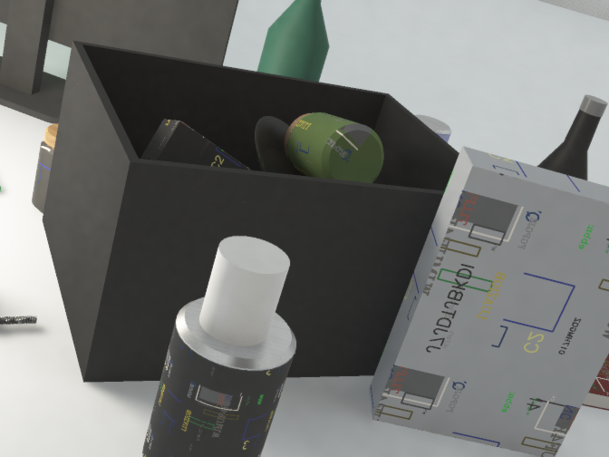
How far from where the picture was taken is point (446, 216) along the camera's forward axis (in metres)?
0.759

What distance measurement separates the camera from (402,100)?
1.959 meters

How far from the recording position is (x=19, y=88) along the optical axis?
51.82 inches

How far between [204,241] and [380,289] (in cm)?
20.1

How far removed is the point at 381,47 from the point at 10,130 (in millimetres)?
1413

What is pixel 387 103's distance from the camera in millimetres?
1079

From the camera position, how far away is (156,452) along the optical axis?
1.712ft

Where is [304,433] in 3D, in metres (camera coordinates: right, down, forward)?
(0.001, 0.191, 0.789)

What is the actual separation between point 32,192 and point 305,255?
43.7 centimetres

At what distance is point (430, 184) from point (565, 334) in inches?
10.36

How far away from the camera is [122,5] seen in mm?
1255

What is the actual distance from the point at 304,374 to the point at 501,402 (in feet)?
0.655

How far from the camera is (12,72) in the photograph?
4.296 feet

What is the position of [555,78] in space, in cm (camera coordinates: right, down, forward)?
(82.7, -49.5, 276.4)

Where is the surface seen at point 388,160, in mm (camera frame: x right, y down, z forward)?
(106, -85, 1068)

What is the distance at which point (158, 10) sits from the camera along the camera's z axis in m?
1.244

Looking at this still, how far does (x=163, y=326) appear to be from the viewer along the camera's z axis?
77.1 centimetres
